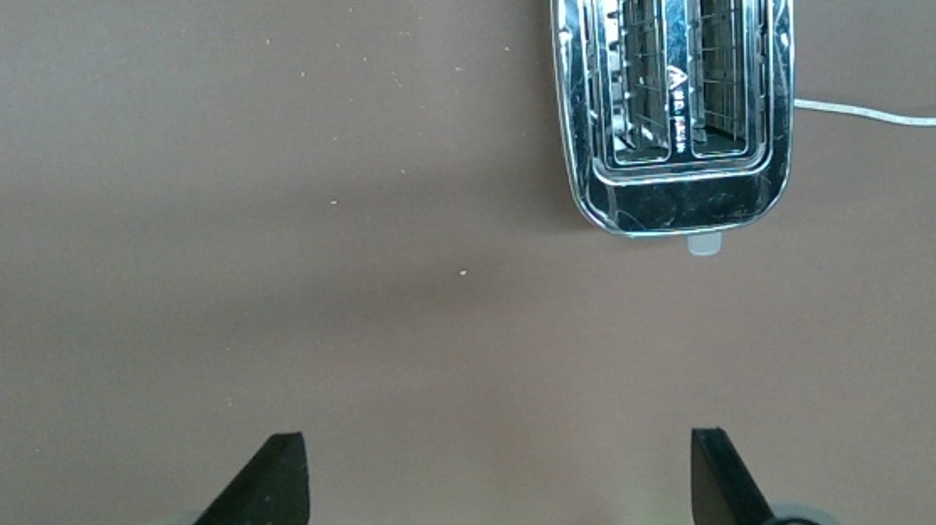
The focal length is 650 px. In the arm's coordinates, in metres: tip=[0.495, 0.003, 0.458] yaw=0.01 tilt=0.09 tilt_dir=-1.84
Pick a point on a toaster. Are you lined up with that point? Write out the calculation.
Toaster: pixel (674, 34)
Spot straight below the gripper: (537, 170)
Gap right in the picture ≈ 0.092 m
Gap up in the picture ≈ 0.113 m
Picture right, in the arm's axes = (cos(yaw), sin(yaw)) = (cos(0.01), sin(0.01)) = (1.000, 0.010)
Picture up, in the arm's axes = (-sin(yaw), cos(yaw)) = (-0.010, 1.000)
Move = gap right × picture right + gap up × picture up = 0.092 × (1.000, 0.010) + 0.113 × (-0.010, 1.000) = (0.091, 0.114) m
Target = tip + move = (0.495, 0.003) + (0.091, 0.114) = (0.586, 0.117) m
Distance to move = √(0.091² + 0.114²) = 0.146 m
Lined up (within 0.02 m)? 0.146 ≥ 0.02, so no
